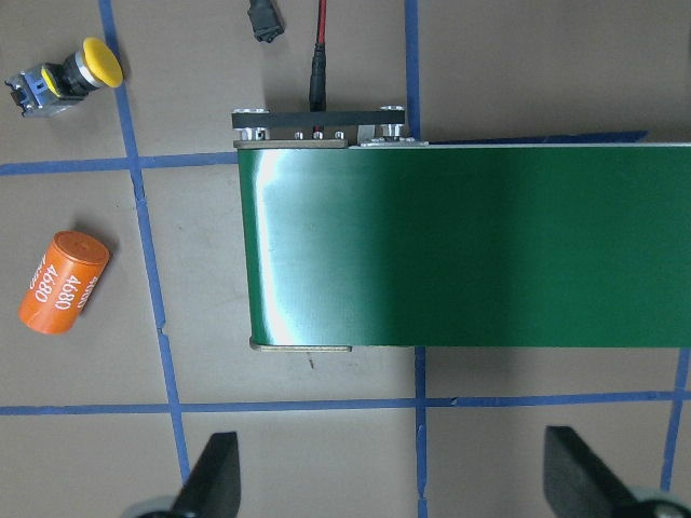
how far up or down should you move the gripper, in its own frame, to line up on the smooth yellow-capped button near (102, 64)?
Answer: 18.2 cm up
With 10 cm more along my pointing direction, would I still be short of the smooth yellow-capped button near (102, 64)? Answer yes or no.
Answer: Yes
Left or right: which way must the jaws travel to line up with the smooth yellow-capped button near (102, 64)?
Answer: Left
